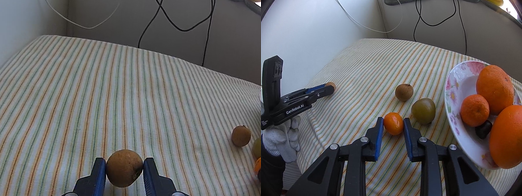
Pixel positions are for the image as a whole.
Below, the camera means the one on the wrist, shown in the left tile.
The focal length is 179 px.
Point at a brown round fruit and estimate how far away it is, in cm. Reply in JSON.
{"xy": [124, 168], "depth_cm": 11.1}
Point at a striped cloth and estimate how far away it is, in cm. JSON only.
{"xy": [58, 98], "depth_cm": 18.5}
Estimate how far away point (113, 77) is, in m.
0.23
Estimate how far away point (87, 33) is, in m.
0.46
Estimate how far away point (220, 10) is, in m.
0.38
